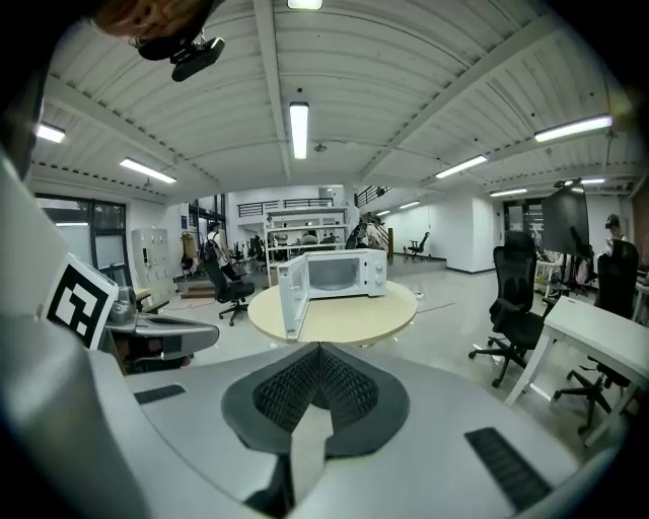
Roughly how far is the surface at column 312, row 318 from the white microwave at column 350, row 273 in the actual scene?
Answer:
47.3 centimetres
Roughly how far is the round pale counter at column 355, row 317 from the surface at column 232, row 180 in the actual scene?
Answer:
434.5 centimetres
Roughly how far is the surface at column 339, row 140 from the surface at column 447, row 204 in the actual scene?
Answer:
425.4 centimetres
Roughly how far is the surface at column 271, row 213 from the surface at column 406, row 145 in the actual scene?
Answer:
315.5 centimetres
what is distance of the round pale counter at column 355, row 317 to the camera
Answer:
62.1 centimetres
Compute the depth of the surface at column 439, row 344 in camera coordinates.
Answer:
131.8 centimetres
